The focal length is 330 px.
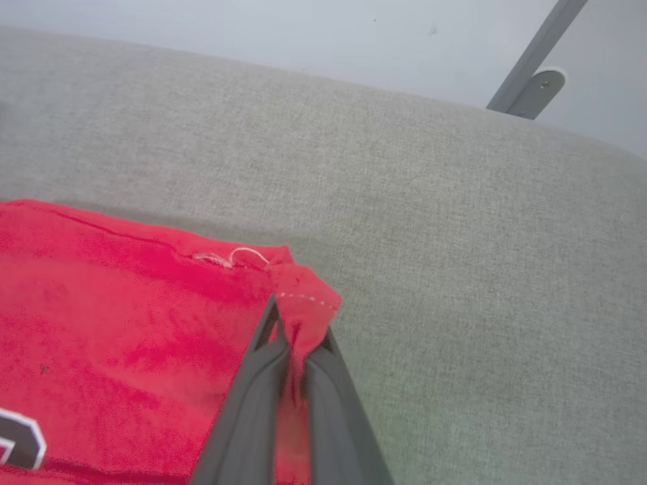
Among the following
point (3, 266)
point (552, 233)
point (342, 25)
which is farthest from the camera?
point (342, 25)

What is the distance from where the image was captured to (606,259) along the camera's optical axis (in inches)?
9.27

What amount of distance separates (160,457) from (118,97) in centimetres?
25.1

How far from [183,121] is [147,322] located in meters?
0.151

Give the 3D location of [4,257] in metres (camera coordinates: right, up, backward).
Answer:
(-0.185, -0.009, -0.171)

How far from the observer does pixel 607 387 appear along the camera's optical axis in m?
0.202

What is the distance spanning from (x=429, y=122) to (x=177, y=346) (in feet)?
0.789

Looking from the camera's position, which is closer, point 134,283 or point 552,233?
point 134,283

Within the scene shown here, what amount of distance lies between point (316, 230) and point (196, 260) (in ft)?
0.251

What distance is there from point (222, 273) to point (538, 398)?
0.190 m

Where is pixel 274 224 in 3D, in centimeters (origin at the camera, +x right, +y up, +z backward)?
(-3.1, 1.1, -21.1)

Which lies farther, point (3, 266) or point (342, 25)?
point (342, 25)

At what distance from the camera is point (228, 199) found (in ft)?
0.704

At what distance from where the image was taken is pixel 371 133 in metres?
0.257

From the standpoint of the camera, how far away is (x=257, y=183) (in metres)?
0.222

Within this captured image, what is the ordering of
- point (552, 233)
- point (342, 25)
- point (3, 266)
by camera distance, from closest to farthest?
point (3, 266) → point (552, 233) → point (342, 25)

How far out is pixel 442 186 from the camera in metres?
0.242

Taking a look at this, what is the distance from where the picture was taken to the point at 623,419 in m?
0.197

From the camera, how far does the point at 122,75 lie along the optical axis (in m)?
0.254

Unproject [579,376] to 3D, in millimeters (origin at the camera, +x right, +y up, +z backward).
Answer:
(147, -78, -202)

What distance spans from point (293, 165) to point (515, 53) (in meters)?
0.348

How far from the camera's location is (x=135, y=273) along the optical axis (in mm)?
178

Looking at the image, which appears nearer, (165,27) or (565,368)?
(565,368)
